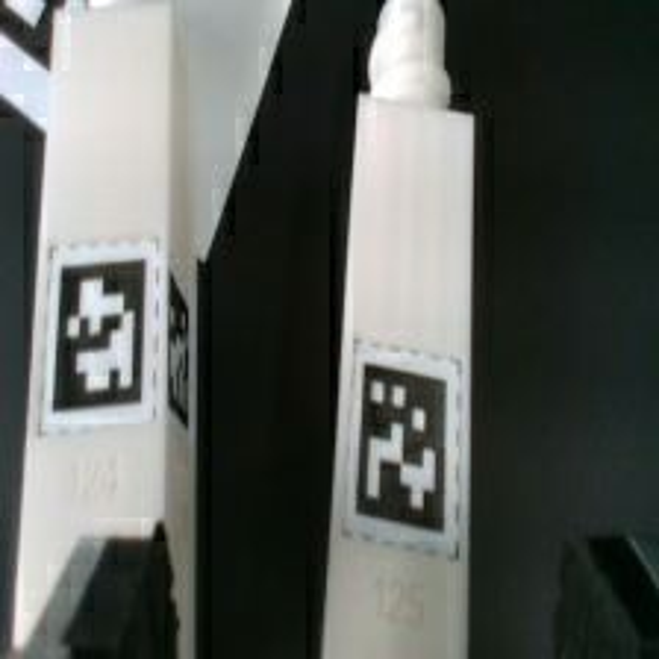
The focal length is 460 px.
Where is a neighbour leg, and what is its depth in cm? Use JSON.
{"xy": [104, 295], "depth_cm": 11.0}
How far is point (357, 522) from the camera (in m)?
0.10
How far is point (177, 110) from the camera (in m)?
0.13
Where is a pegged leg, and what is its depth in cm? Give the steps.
Location: (413, 325)
Endpoints: (345, 328), (469, 331)
Apparent size = √((469 − 345)² + (331 − 328)²) = 124 px
Actual size ≈ 3.0 cm
Depth = focal length × actual size ÷ apparent size = 460 × 3.0 ÷ 124 = 11.1 cm
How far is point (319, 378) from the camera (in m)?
0.14
